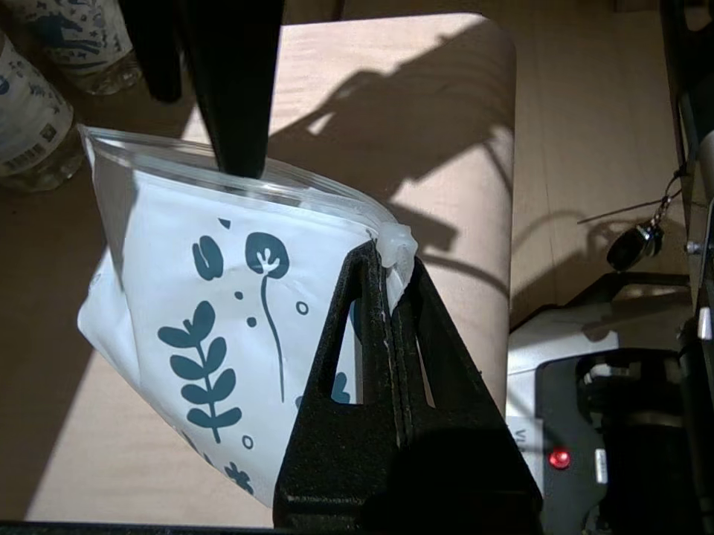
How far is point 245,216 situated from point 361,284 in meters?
0.05

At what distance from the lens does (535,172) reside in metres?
1.16

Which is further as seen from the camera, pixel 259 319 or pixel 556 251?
pixel 556 251

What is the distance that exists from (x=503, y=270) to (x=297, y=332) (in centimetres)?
14.9

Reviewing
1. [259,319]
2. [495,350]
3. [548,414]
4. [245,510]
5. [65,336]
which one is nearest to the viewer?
[259,319]

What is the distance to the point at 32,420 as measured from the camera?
0.778 ft

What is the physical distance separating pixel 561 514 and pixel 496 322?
551 mm

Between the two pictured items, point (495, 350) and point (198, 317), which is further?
point (495, 350)

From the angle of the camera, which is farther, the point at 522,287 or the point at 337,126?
the point at 522,287

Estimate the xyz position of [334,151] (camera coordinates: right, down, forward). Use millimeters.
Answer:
(-13, -68, 286)

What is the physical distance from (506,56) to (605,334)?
20.94 inches

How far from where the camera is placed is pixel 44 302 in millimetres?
272

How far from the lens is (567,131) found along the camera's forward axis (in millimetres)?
1198

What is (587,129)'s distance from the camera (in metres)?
1.19

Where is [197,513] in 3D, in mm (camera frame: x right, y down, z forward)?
(-69, 106, 203)

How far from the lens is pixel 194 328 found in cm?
14.7

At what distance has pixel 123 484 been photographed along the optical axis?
8.44 inches

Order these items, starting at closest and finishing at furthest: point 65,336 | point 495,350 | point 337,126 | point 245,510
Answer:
point 245,510 → point 495,350 → point 65,336 → point 337,126

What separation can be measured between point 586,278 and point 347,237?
1007 millimetres

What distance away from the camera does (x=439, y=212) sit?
254 mm

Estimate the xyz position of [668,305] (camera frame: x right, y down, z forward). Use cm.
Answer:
(45.5, 5.5, 71.4)

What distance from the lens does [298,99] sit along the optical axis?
31.2 centimetres

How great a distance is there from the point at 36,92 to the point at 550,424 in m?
0.70
